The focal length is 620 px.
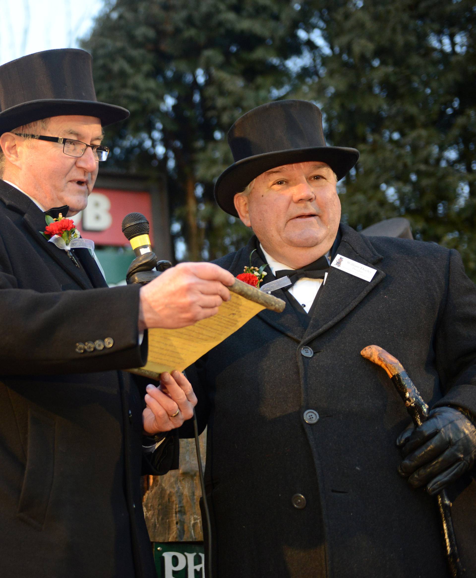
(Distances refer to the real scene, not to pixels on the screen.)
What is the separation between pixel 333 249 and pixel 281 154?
0.52 metres

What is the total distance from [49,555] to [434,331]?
177 cm

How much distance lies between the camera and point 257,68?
8.70 meters

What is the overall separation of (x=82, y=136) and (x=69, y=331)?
1.19 meters

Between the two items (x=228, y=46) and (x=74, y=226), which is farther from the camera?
(x=228, y=46)

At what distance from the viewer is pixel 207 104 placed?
8430 mm

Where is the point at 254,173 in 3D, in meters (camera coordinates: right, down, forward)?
(0.08, -0.58, 3.08)

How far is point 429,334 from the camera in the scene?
2664 mm

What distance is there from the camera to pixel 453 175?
6840 mm

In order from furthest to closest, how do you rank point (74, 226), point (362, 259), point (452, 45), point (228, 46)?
point (228, 46), point (452, 45), point (362, 259), point (74, 226)

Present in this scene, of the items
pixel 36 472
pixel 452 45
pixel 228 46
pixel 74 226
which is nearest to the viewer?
pixel 36 472

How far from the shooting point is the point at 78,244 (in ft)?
7.69

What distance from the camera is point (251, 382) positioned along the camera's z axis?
8.57 feet

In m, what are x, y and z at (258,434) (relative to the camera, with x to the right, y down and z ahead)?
(0.08, 0.59, 2.53)

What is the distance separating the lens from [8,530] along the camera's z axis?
1.78 meters

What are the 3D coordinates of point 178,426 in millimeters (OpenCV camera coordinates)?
(-226, 528, 2375)

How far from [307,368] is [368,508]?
58cm

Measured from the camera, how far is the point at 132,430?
2230mm

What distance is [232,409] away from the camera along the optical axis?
261 centimetres

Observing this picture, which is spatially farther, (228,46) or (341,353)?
(228,46)

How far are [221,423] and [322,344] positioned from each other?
21.6 inches

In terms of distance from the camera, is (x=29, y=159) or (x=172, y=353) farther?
(x=29, y=159)

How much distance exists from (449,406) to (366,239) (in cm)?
94
